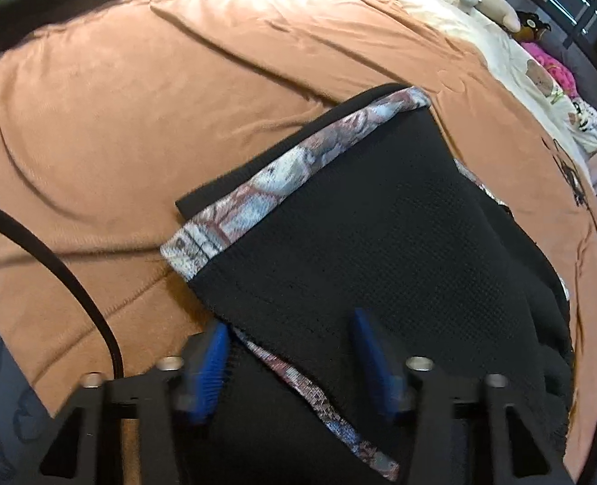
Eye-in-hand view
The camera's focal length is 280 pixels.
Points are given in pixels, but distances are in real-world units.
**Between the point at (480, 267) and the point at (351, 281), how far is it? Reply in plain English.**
6.3 centimeters

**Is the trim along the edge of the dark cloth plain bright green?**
No, it's patterned in whitish and brownish tones.

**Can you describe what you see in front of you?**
A piece of black fabric with patterned trim lies folded on a peach-orange sheet, with my gripper's blurry jaws at the bottom and some soft toys in the top right corner.

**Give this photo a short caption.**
Black garment with patterned trim on a bed

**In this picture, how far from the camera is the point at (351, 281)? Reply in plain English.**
Around 12.0 centimeters.

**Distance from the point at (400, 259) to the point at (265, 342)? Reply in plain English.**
About 6.7 centimeters.

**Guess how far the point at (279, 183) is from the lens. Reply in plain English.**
Roughly 13.1 centimeters from the viewpoint.

